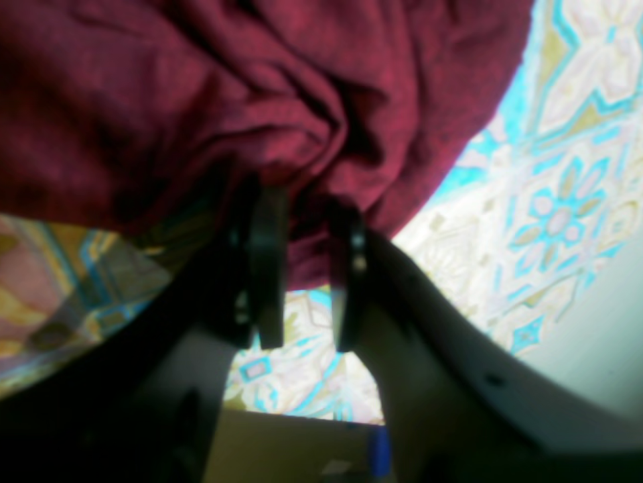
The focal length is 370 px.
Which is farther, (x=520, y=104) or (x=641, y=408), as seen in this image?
(x=641, y=408)

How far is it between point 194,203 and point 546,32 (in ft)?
0.467

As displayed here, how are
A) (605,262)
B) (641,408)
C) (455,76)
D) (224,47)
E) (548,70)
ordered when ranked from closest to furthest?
(224,47)
(455,76)
(548,70)
(605,262)
(641,408)

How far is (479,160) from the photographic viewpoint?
0.509 feet

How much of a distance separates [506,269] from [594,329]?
7.00 inches

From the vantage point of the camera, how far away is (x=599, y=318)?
0.311 meters

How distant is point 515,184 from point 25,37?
0.596 ft

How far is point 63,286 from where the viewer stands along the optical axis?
0.101 metres

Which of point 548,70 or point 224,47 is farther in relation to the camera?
point 548,70

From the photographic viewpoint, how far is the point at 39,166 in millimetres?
79

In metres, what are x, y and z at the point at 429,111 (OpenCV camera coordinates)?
(0.033, -0.040, 0.115)

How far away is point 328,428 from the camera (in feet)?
0.648

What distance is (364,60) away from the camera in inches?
3.79

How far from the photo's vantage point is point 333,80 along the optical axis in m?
0.100

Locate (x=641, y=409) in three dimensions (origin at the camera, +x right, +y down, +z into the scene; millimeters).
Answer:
(493, 259, 587)

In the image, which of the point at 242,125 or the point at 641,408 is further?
the point at 641,408

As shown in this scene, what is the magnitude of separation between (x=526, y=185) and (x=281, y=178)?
0.131 m

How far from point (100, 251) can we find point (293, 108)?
66 millimetres

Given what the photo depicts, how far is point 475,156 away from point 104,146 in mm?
133

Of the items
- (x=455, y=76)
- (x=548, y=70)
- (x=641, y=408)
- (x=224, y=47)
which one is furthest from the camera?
(x=641, y=408)

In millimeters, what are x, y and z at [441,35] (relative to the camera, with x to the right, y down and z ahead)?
(34, -59, 108)

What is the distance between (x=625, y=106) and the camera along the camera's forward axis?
0.188 meters

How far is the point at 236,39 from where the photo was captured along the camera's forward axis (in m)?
0.084
